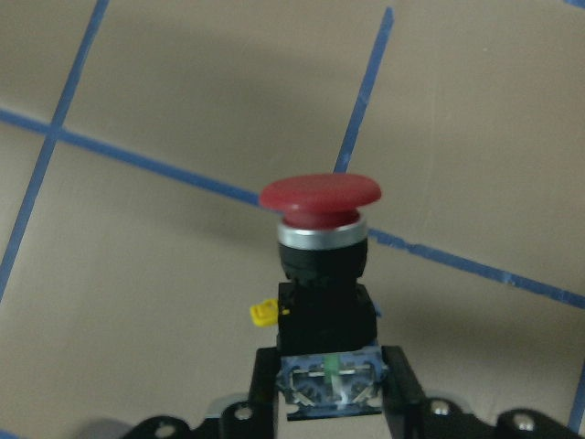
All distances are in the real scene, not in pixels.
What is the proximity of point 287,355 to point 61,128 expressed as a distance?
29.4 centimetres

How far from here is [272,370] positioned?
138 mm

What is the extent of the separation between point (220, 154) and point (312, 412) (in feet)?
0.78

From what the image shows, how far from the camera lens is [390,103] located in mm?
346

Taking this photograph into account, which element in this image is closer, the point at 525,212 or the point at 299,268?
the point at 299,268

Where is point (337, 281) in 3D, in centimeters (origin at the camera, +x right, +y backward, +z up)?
(1.3, -14.5, -2.1)

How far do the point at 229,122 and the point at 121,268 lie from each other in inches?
5.78

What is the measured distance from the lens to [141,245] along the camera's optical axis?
1.129 feet

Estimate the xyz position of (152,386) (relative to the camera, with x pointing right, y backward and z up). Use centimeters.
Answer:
(-11.9, -34.6, -13.5)

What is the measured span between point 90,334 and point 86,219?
0.306 feet

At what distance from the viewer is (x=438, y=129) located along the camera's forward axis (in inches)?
13.66

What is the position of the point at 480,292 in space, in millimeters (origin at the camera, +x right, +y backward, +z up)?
(148, -348, -59)

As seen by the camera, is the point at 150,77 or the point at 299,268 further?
the point at 150,77

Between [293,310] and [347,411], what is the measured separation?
0.04m

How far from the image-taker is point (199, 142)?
343mm

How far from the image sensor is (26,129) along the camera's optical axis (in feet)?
1.12

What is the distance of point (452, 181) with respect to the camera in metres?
0.35

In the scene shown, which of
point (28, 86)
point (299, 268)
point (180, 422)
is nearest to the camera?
point (180, 422)

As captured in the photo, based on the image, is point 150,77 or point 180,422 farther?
point 150,77

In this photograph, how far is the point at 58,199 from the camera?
0.34m

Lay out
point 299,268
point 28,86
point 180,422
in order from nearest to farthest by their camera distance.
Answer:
1. point 180,422
2. point 299,268
3. point 28,86

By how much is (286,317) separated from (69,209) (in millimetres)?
269

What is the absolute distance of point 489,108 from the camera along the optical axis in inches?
13.68
